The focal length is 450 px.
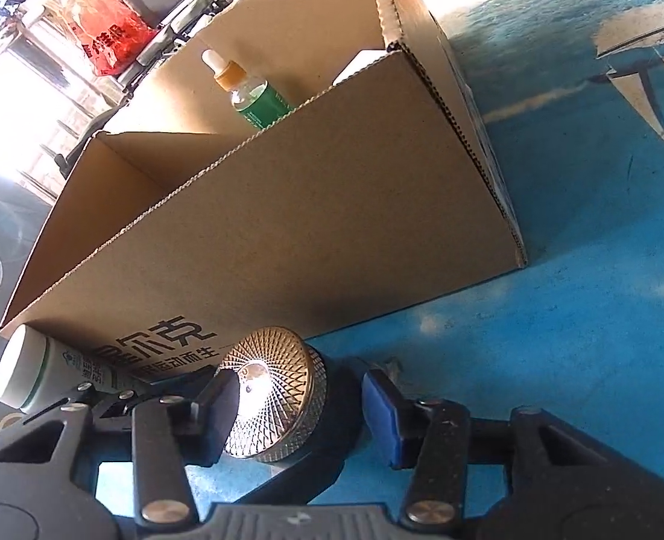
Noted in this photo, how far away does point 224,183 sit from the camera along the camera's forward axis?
14.3 cm

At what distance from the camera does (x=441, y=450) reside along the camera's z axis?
0.08 m

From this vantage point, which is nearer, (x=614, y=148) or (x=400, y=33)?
(x=400, y=33)

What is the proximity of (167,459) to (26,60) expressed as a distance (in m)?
2.05

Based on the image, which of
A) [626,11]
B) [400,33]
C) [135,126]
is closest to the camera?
[400,33]

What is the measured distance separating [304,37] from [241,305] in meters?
0.22

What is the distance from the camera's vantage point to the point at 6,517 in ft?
0.14

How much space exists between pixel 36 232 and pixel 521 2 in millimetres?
1532

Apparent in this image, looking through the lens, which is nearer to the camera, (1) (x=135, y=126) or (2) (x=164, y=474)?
(2) (x=164, y=474)

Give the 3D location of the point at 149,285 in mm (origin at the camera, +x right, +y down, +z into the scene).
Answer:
(-83, 7, 196)

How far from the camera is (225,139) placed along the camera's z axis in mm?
391

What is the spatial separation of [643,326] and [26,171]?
1787mm

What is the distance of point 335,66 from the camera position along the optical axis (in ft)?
1.08

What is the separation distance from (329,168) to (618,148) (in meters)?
0.15

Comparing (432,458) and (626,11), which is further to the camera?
(626,11)

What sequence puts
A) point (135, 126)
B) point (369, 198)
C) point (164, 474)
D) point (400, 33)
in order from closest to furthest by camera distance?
point (164, 474)
point (400, 33)
point (369, 198)
point (135, 126)

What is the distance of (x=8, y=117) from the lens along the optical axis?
1.34 meters

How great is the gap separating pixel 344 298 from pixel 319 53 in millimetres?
216

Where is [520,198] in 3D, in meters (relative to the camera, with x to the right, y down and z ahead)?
(0.092, -0.035, 0.204)

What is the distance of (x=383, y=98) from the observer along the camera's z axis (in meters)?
0.12

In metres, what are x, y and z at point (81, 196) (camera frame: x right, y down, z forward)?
(-0.221, -0.066, 0.353)

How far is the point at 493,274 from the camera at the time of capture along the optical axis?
185mm

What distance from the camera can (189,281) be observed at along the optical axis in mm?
191
